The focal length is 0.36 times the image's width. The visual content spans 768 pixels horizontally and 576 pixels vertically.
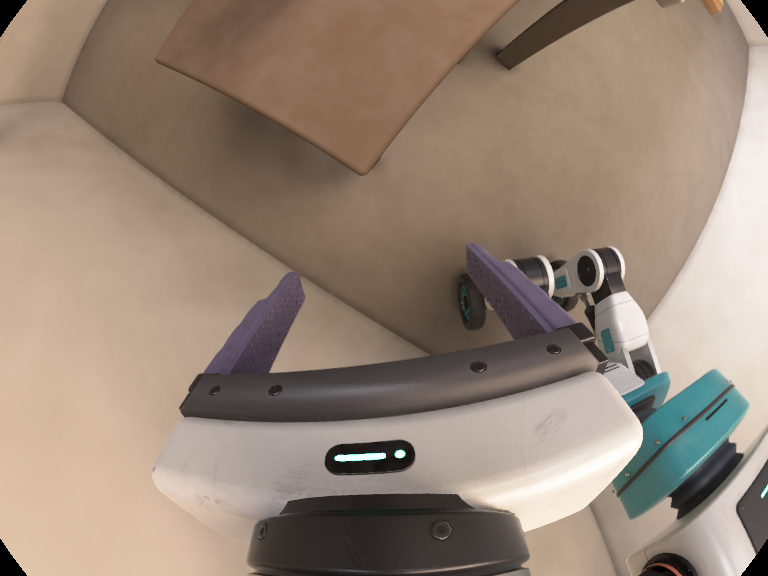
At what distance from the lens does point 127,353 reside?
35.2cm

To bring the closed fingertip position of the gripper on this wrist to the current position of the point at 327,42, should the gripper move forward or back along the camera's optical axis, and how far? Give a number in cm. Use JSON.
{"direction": "forward", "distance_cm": 4.2}

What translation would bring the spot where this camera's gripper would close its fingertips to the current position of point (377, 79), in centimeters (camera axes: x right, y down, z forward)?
(-0.7, -24.7, 6.8)

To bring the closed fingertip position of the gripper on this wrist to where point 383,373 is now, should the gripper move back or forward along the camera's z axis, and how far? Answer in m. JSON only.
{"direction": "back", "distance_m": 0.133}

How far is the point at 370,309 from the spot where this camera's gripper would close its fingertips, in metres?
0.892

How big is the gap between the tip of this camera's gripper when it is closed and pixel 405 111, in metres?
0.226

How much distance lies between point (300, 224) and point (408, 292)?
0.480 m

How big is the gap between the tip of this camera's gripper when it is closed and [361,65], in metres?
0.274

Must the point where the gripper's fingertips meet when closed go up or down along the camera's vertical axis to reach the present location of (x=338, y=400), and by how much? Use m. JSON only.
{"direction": "down", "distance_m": 0.042}

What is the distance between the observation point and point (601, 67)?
0.635 m

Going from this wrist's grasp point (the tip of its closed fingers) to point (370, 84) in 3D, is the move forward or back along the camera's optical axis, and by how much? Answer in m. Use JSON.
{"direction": "forward", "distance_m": 0.071}

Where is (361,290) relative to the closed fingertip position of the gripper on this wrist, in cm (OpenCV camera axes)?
(-8.5, 2.2, 85.0)

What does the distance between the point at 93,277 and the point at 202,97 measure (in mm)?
784

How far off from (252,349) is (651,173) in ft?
5.384

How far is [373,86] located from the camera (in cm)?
28.0

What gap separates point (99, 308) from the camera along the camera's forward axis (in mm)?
352

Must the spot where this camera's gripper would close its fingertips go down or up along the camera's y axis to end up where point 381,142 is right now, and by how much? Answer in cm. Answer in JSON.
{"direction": "up", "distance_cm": 16.9}

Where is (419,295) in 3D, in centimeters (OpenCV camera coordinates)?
(13.8, 2.9, 106.8)

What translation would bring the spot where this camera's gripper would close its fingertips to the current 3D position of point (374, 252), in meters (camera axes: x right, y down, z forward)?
(-0.034, -0.116, 0.787)

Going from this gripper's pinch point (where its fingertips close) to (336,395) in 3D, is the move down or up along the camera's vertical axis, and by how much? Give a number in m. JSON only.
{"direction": "down", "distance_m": 0.041}
